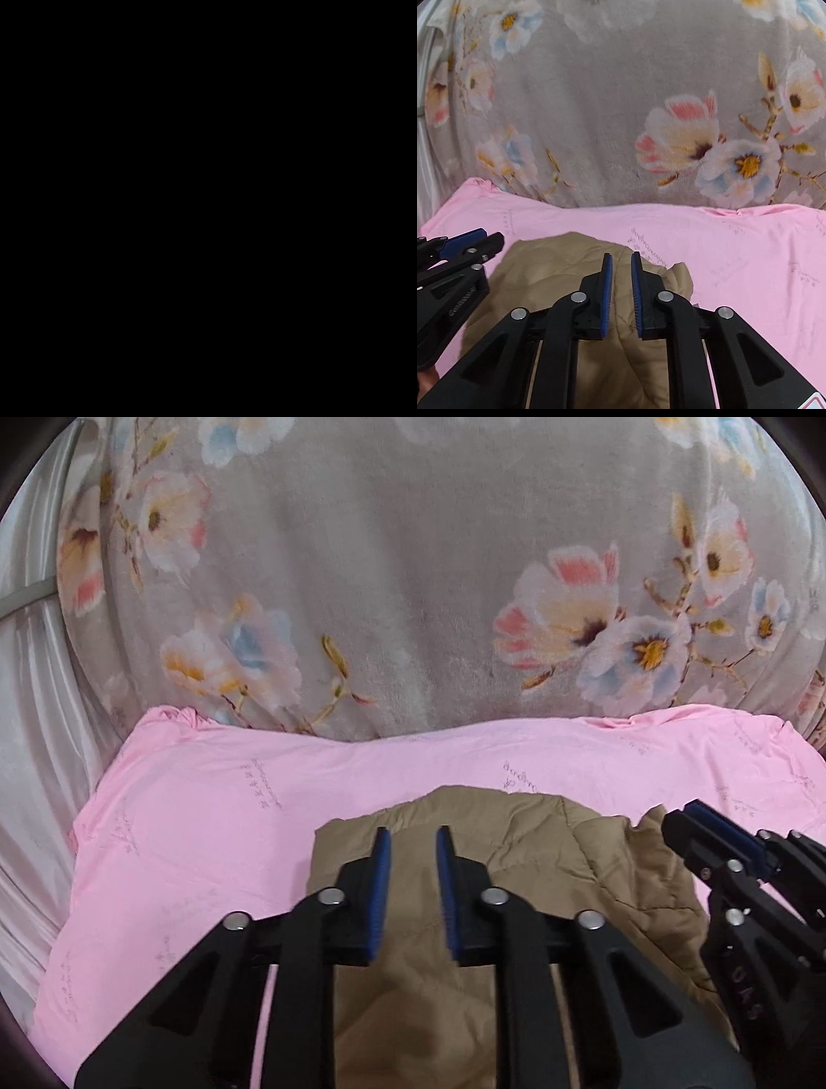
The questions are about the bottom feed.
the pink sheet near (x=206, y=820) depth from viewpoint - 0.323 meters.
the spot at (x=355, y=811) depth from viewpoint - 0.371 meters.
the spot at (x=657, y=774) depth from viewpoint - 0.348 meters.
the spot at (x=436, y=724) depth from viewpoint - 0.484 meters.
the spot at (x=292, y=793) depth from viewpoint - 0.384 meters.
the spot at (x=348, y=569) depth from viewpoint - 0.316 meters.
